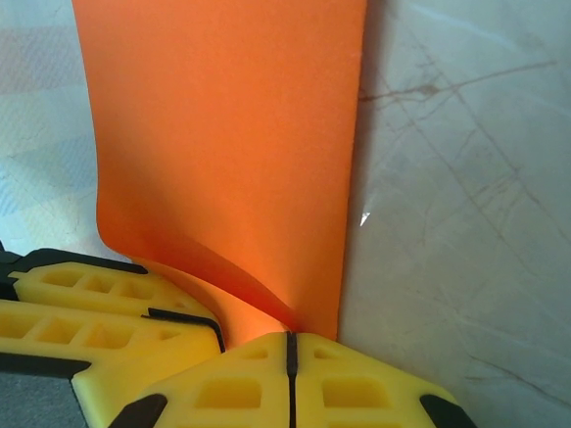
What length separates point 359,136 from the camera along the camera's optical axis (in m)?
0.062

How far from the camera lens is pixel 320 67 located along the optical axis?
60 mm

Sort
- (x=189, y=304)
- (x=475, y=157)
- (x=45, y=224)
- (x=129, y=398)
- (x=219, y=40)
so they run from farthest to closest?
(x=45, y=224)
(x=189, y=304)
(x=129, y=398)
(x=219, y=40)
(x=475, y=157)

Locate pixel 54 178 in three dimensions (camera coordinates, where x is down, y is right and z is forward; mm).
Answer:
(-17, -108, 179)

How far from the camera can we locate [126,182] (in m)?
0.122

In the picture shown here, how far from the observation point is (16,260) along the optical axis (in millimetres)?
128

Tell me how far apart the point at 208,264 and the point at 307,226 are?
1.71 inches

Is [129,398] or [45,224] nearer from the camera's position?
[129,398]

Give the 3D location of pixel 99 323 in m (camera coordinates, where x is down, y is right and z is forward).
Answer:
(0.030, -0.050, 0.104)

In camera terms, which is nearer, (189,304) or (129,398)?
(129,398)

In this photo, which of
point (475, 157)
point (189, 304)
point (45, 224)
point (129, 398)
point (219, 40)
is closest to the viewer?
point (475, 157)

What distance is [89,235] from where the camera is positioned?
17.8 centimetres

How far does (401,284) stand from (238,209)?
39mm

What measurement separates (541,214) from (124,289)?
0.381 ft

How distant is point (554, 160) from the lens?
46 millimetres

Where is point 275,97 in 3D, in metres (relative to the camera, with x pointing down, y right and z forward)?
(-0.021, -0.002, 0.068)

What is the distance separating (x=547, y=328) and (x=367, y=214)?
0.031 meters

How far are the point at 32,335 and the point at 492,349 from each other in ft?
0.335

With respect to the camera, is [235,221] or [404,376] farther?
[235,221]

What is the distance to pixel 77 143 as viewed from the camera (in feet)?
0.472

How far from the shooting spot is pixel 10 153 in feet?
0.710

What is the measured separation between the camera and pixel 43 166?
0.602 feet
